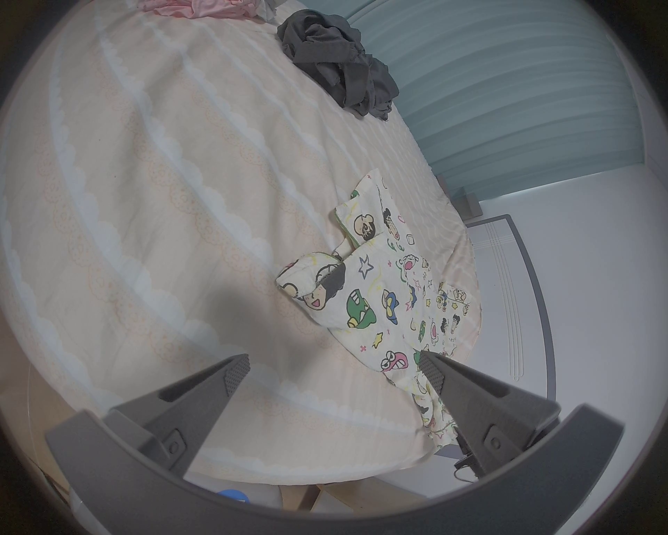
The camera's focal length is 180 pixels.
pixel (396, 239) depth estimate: 32.4 cm
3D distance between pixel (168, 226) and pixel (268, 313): 9.7 cm
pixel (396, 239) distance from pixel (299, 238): 21.4 cm
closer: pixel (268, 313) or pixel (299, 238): pixel (268, 313)
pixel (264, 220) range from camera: 15.0 cm
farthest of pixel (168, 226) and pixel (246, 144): pixel (246, 144)
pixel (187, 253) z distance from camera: 10.2 cm
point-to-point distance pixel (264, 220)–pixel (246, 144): 8.2 cm
